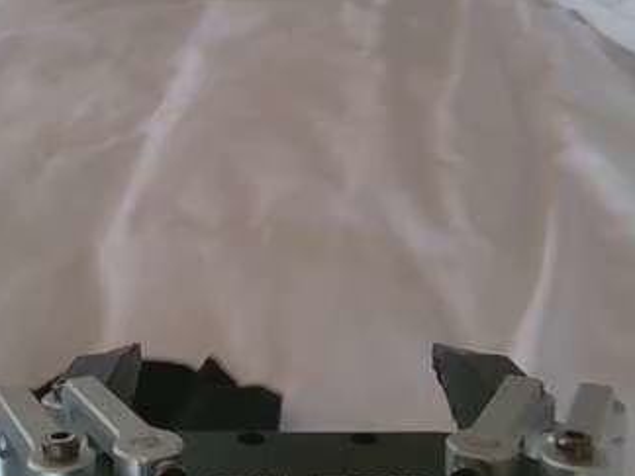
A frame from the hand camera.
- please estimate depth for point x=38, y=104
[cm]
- Roughly 59.5 cm
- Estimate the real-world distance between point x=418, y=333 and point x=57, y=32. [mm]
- Roughly 561 mm
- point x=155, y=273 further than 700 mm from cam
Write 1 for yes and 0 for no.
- 0
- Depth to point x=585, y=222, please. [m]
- Roughly 0.448 m
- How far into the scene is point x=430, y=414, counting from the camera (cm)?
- Roughly 32.1 cm
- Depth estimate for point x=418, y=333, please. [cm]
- Roughly 36.2 cm
